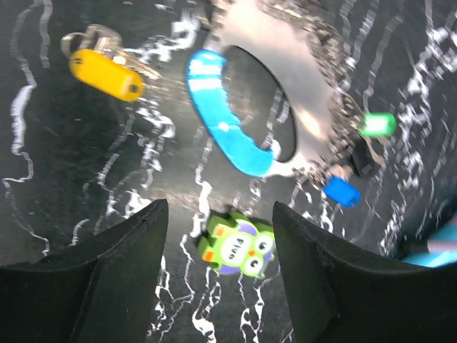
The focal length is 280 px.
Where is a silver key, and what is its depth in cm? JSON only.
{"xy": [108, 41], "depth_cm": 19.2}
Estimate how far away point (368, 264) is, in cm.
6.8
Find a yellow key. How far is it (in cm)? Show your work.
Position in the image: (93, 68)
Opposite edges: (99, 89), (113, 61)
Size in pixels = √((113 - 99)² + (89 - 61)²) = 31 px
Real size ≈ 2.2 cm
Distance from the camera = focal length × real size / size in pixels = 280 × 2.2 / 31 = 19.9 cm
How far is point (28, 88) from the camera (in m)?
0.185
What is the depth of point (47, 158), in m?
0.200
